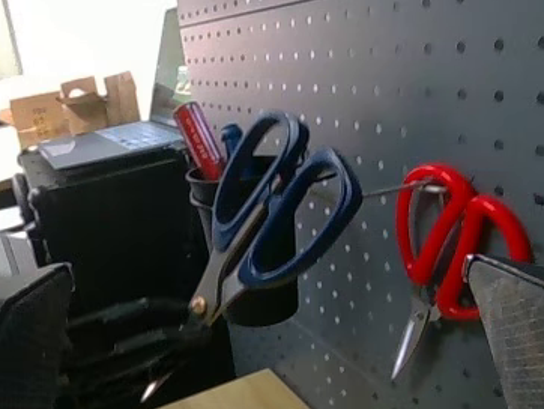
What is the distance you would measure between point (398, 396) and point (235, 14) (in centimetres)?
36.0

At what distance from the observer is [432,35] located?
33.0 centimetres

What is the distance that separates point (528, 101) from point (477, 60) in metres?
0.035

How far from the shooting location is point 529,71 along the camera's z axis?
11.14 inches

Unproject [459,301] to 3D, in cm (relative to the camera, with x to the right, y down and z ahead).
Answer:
(10.8, 5.7, 35.4)

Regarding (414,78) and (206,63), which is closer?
(414,78)

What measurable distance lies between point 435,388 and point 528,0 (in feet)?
0.832

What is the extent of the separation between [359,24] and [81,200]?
1.819ft

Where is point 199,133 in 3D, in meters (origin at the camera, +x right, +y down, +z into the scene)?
(-0.054, -0.052, 0.433)

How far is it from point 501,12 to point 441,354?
21.3cm

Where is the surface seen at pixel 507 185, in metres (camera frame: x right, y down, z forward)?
(0.116, -0.009, 0.308)

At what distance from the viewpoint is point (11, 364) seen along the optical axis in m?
0.074

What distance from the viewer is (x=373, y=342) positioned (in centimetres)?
46.9

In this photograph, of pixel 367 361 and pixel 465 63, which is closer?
pixel 465 63

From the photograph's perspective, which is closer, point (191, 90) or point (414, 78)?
point (414, 78)

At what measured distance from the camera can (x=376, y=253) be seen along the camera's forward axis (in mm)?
425

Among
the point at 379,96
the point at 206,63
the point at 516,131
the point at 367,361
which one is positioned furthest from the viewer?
the point at 206,63

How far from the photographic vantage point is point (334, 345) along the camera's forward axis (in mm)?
536

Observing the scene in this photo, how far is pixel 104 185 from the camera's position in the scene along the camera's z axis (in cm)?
82.8

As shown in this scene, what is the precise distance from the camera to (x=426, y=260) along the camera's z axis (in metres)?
0.351

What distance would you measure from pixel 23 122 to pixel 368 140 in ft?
3.971

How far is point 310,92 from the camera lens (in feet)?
1.508

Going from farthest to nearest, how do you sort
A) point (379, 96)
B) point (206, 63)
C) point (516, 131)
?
point (206, 63)
point (379, 96)
point (516, 131)
